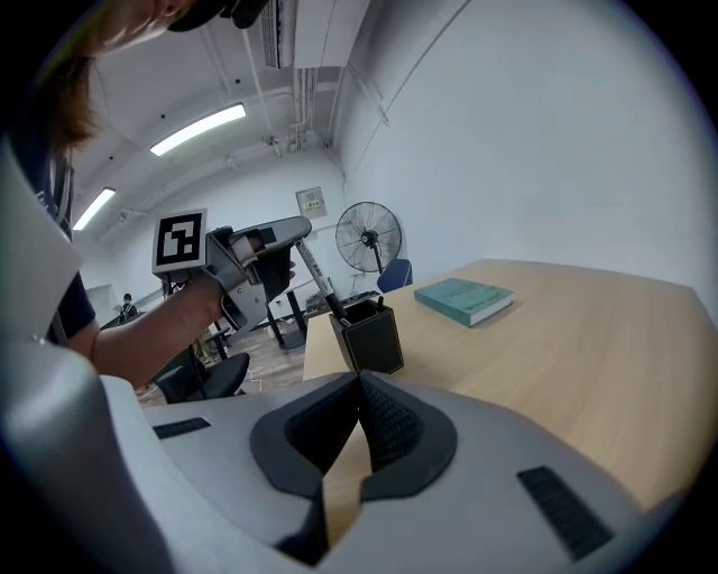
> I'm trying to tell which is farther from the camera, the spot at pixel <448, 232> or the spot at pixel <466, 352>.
the spot at pixel <448, 232>
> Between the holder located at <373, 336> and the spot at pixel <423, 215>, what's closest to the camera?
the holder located at <373, 336>
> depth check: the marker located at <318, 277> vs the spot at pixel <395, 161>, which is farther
the spot at pixel <395, 161>
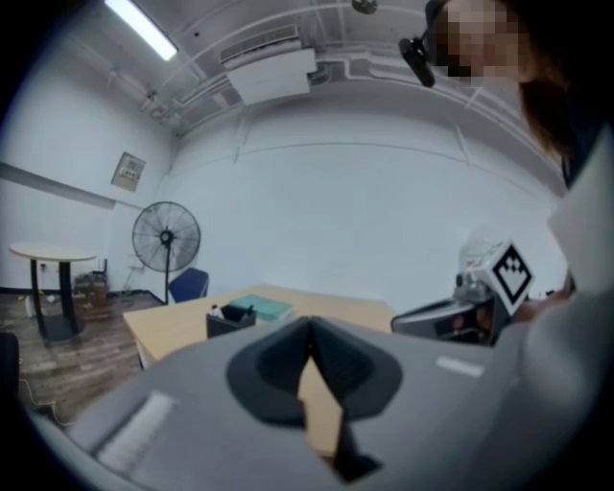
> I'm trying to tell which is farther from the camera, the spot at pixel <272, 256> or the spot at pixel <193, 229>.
the spot at pixel <193, 229>
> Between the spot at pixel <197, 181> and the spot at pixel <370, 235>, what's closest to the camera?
the spot at pixel <370, 235>
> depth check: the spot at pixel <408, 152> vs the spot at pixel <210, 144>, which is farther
the spot at pixel <210, 144>
